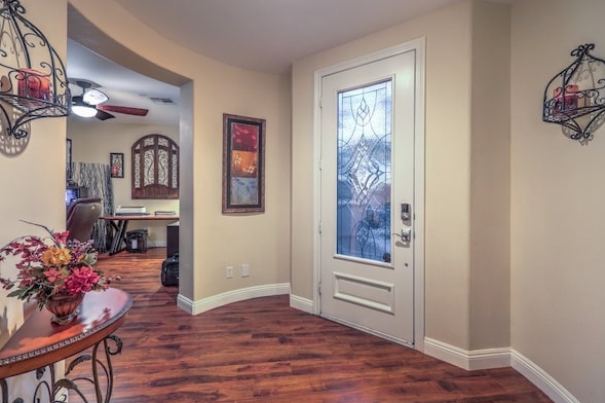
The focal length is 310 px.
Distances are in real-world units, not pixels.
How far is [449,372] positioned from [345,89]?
7.61ft

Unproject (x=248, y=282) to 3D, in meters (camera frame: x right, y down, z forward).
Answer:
(-0.62, 0.92, 3.50)

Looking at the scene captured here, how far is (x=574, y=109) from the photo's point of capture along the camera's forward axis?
157 cm

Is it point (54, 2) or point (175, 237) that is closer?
point (54, 2)

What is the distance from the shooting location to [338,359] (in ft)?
7.32

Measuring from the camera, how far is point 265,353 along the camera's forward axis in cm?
231

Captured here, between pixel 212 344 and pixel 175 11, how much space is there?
2554mm

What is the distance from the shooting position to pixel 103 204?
6107mm

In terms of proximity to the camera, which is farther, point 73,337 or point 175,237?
point 175,237

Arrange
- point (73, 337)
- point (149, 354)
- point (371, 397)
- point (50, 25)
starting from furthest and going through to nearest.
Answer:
point (149, 354) > point (371, 397) > point (50, 25) > point (73, 337)

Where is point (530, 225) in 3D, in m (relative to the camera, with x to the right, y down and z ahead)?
(1.46, 0.15, 2.00)

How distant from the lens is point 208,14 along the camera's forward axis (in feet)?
7.57

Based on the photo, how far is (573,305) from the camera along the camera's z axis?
1.69 metres

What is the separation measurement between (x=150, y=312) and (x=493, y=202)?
3.21m

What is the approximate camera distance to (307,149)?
304 centimetres

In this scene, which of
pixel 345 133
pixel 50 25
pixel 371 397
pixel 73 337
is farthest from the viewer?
pixel 345 133

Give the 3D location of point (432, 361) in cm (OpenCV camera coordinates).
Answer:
(93, 114, 221)

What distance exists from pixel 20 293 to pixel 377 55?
265cm

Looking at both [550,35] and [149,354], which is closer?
[550,35]

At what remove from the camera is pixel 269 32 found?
258cm

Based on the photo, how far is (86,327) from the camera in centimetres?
108

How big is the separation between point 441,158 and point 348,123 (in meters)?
0.87

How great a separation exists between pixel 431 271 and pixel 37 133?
2476 millimetres
